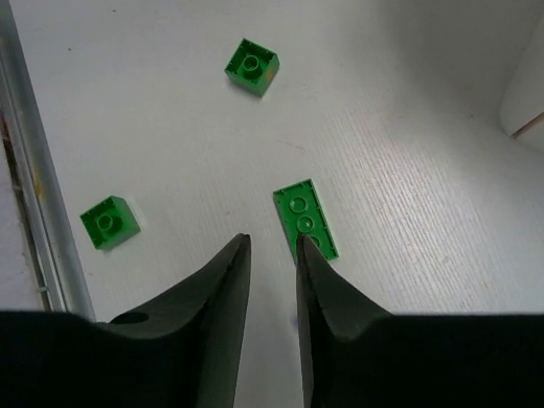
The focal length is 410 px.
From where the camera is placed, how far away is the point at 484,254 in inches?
11.62

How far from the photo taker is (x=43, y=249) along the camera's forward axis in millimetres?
361

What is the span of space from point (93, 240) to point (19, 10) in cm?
24.6

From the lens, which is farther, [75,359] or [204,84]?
[204,84]

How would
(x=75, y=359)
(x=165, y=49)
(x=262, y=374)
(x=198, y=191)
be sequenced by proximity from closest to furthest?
(x=75, y=359) → (x=262, y=374) → (x=198, y=191) → (x=165, y=49)

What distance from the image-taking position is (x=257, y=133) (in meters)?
0.338

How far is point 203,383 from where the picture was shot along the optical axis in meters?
0.081

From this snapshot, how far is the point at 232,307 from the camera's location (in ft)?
0.395

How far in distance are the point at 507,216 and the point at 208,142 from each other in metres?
0.241

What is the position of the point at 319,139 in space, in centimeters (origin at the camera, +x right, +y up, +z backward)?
(3.8, 5.2, -32.8)

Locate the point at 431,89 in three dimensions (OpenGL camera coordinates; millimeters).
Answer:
(126, 91, -317)

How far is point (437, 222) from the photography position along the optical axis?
0.304 m

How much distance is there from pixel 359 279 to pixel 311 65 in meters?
0.178

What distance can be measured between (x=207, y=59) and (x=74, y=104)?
128 millimetres

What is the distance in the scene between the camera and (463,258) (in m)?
0.297

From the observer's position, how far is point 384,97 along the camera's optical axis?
12.72 inches

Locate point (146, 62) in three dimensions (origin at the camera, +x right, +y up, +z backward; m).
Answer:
(-0.110, 0.126, -0.365)

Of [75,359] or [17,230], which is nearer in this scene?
[75,359]

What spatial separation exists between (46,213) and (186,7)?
8.68 inches

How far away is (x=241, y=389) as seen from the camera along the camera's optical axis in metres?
0.314

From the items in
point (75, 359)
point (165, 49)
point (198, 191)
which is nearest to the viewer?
point (75, 359)

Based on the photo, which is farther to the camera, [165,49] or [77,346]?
[165,49]

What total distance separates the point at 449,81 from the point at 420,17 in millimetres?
60
